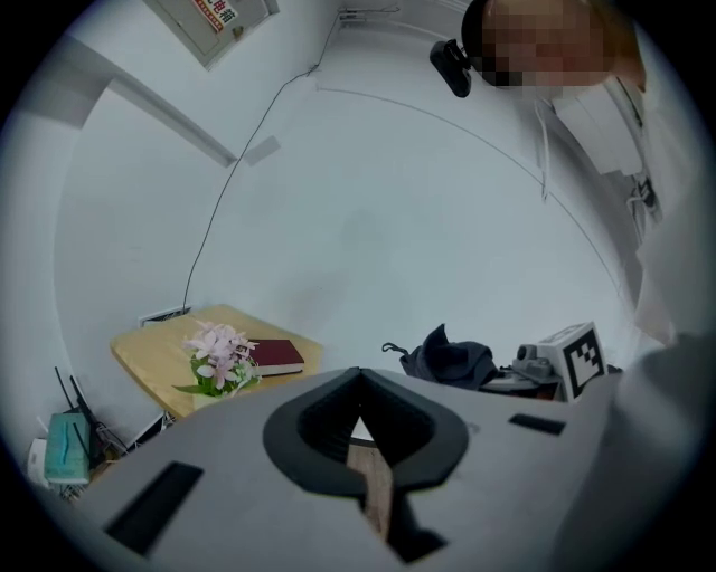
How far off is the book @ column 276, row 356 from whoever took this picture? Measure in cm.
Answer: Approximately 52.2 cm.
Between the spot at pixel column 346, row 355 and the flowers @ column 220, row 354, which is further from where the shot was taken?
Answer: I think the spot at pixel column 346, row 355.
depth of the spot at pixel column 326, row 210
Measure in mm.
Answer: The spot at pixel column 326, row 210 sits about 767 mm away.
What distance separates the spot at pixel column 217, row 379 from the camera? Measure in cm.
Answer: The spot at pixel column 217, row 379 sits about 23.7 cm away.
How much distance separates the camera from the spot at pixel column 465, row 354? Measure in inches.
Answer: 4.9 in or so.
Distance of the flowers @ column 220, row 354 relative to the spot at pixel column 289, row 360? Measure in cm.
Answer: About 30.0 cm.
